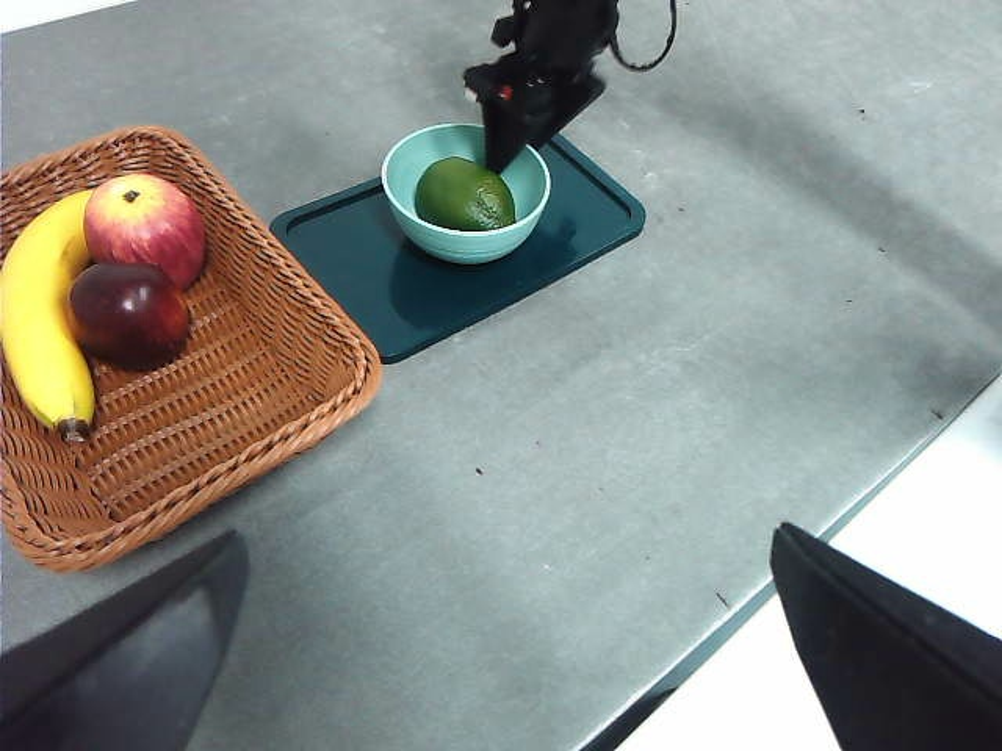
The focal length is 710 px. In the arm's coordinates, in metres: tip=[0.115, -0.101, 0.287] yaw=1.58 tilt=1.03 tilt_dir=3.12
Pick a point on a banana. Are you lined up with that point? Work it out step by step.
Banana: pixel (39, 327)
Where the gripper would land if lowered vertically: below the image
Offset right in the image ≈ -0.263 m
Offset up in the image ≈ 0.224 m
Image right, in the arm's axes = (cos(yaw), sin(yaw)) = (cos(1.58), sin(1.58)) = (-0.009, 1.000)
Image up, in the arm's axes = (-sin(yaw), cos(yaw)) = (-1.000, -0.009)
Move = offset right × image right + offset up × image up = -0.263 × (-0.009, 1.000) + 0.224 × (-1.000, -0.009) = (-0.222, -0.265) m
New position = tip + move = (0.115, -0.101) + (-0.222, -0.265) = (-0.107, -0.366) m
Length of the move = √((-0.222)² + (-0.265)²) = 0.346 m
Lined up (within 0.02 m)? 0.346 ≥ 0.02, so no
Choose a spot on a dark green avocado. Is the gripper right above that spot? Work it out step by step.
Dark green avocado: pixel (464, 194)
Where the gripper would land if lowered vertically: below the image
Offset right in the image ≈ -0.026 m
Offset up in the image ≈ 0.360 m
Image right, in the arm's axes = (cos(yaw), sin(yaw)) = (cos(1.58), sin(1.58)) = (-0.009, 1.000)
Image up, in the arm's axes = (-sin(yaw), cos(yaw)) = (-1.000, -0.009)
Move = offset right × image right + offset up × image up = -0.026 × (-0.009, 1.000) + 0.360 × (-1.000, -0.009) = (-0.360, -0.029) m
New position = tip + move = (0.115, -0.101) + (-0.360, -0.029) = (-0.245, -0.130) m
Length of the move = √((-0.360)² + (-0.029)²) = 0.361 m
Lined up (within 0.02 m)? 0.361 ≥ 0.02, so no
